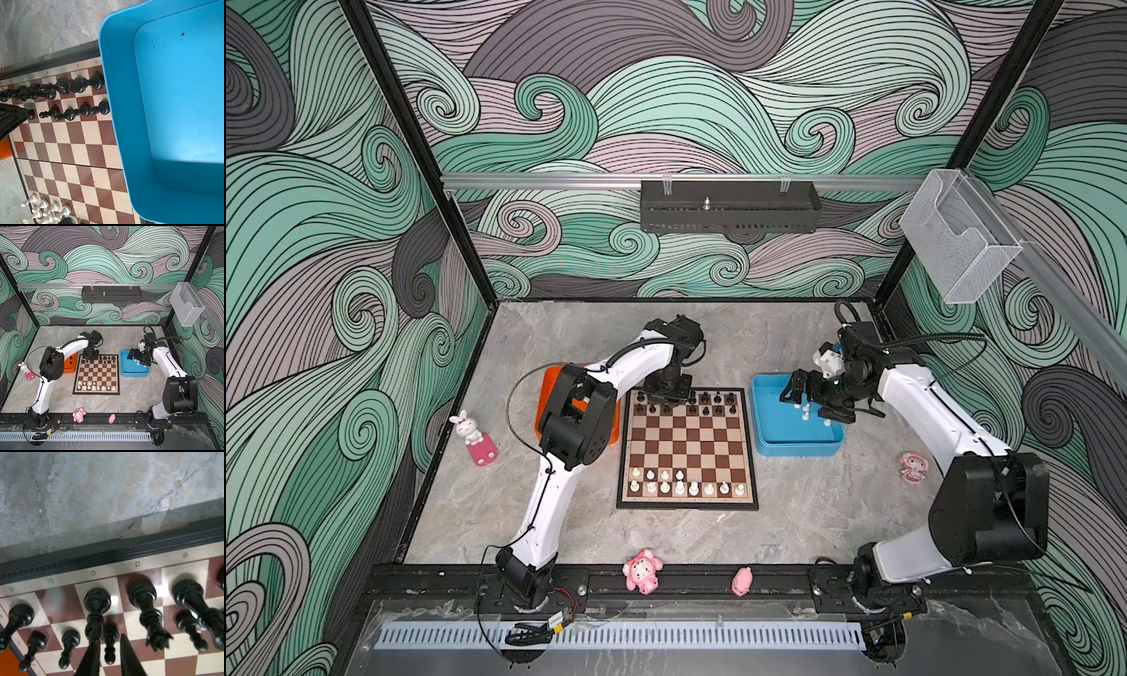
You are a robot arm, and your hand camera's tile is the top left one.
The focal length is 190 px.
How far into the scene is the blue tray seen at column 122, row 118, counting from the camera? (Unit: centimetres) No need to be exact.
Somewhere near 19 cm.
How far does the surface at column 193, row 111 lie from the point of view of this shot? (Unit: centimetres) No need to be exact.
Roughly 18 cm from the viewpoint.
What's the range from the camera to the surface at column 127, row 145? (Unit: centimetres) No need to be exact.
Close to 19 cm.
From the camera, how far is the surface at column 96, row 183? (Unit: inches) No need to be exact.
It's roughly 11 in from the lens.
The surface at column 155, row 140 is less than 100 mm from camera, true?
Nope
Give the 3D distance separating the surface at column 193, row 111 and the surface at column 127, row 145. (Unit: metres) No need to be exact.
It's about 0.08 m.
